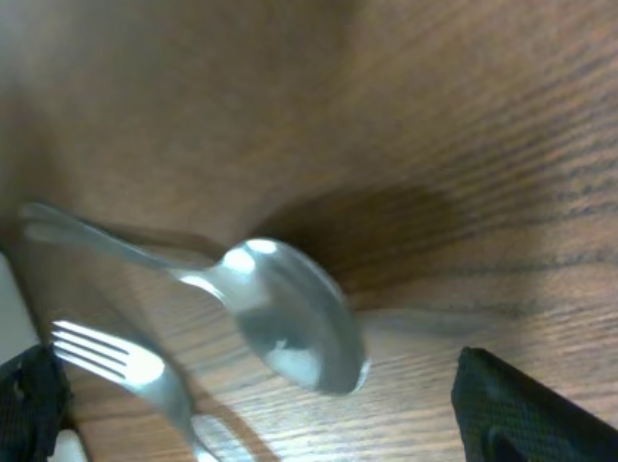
Would shifting the spoon @ (278, 292) a little to the right in the picture bring it closer to the metal fork @ (104, 353) there? no
In a depth visualization where nearer surfaces are drawn brighter, which would appear brighter, the metal fork @ (104, 353) or the spoon @ (278, 292)? the spoon
Which side edge of the image is the metal fork @ (104, 353) not nearer to than the spoon @ (278, 292), left or right? right
